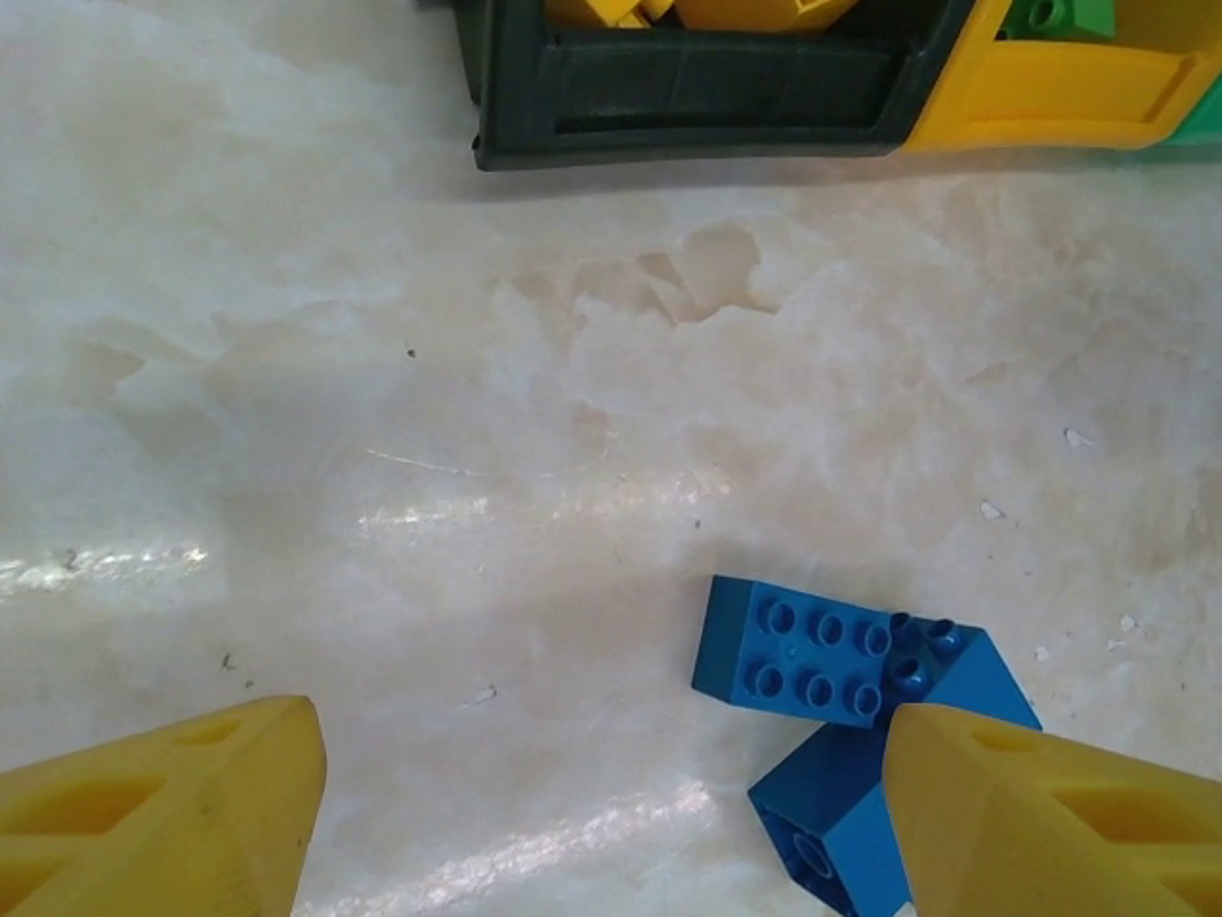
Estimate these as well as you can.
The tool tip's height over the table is 3.7 inches.
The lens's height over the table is 7.1 inches.
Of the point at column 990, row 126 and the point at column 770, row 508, the point at column 770, row 508 is lower.
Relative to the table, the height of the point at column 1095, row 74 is 1.7 inches.
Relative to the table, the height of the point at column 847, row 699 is 0.8 inches.
